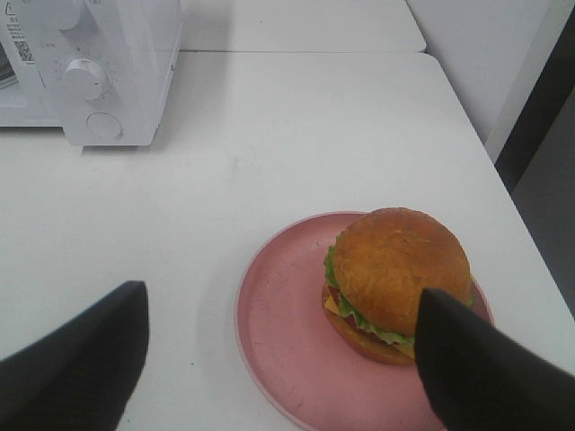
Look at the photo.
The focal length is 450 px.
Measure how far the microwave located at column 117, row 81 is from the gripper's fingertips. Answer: My estimate: 40.9 cm.
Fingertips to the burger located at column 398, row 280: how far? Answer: About 20.3 cm.
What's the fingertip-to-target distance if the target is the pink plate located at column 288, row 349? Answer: Around 26.0 cm to the pink plate located at column 288, row 349.
